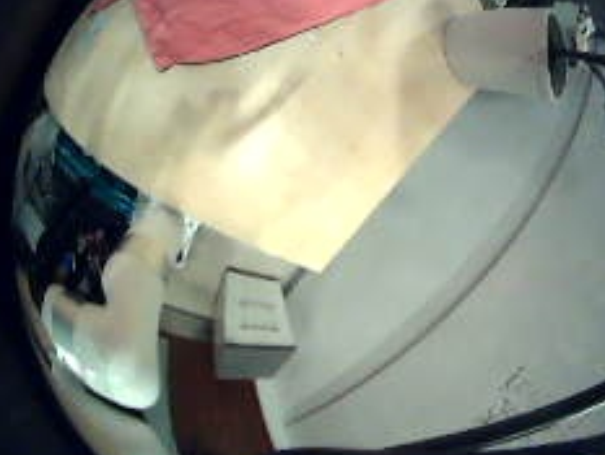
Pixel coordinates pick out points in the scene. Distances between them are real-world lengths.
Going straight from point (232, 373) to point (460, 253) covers 137.6 cm.
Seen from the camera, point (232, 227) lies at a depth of 36.0 cm.
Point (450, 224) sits 62.1 cm from the camera.
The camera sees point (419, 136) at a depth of 32.6 cm.
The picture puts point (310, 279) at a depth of 123.8 cm.
